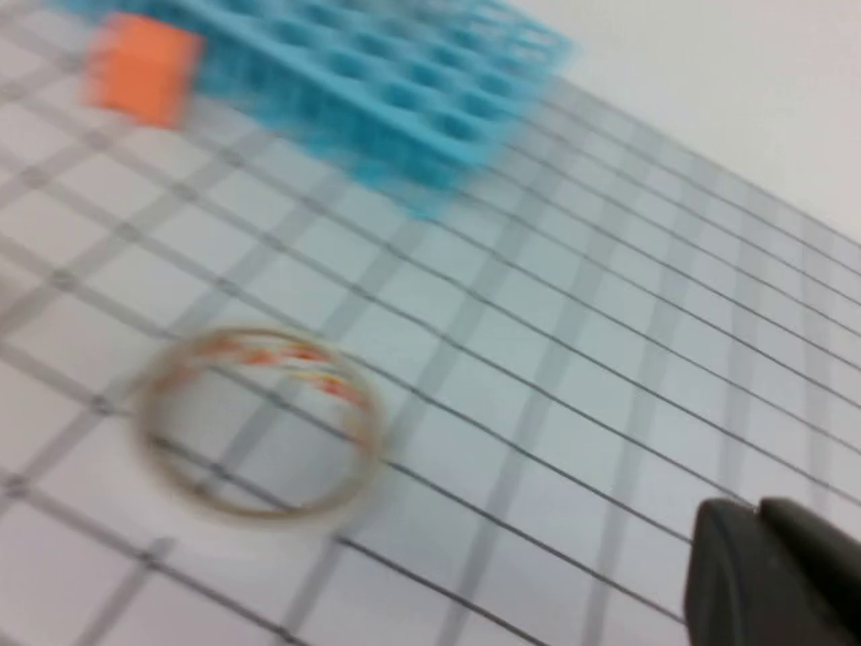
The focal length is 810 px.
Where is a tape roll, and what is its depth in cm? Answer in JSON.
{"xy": [219, 525], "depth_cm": 25.4}
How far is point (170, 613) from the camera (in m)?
0.24
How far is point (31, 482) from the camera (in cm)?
25.8
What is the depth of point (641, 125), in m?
0.60
